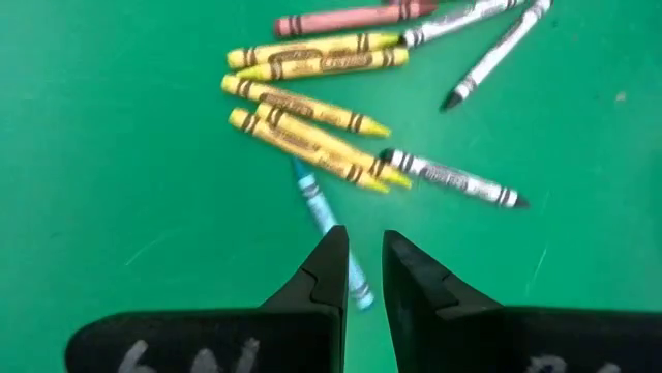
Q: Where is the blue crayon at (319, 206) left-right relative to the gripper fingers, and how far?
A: Left by 1.8 centimetres.
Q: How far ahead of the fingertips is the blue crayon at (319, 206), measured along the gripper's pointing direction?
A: 6.3 centimetres.
